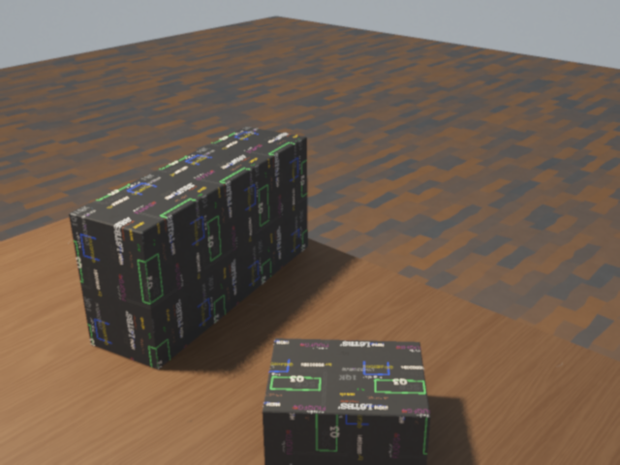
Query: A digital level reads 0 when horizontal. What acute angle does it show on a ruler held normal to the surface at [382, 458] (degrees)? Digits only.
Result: 0
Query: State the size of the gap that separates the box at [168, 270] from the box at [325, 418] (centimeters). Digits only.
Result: 10.2
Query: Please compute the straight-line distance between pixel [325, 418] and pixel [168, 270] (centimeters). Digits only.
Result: 19.2
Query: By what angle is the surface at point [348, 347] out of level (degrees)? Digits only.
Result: 0
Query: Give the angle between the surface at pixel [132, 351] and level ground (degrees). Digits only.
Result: 90
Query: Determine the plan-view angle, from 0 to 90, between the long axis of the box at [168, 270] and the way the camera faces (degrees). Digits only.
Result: 29
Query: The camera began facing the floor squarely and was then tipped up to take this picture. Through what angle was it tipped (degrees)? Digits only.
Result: 64
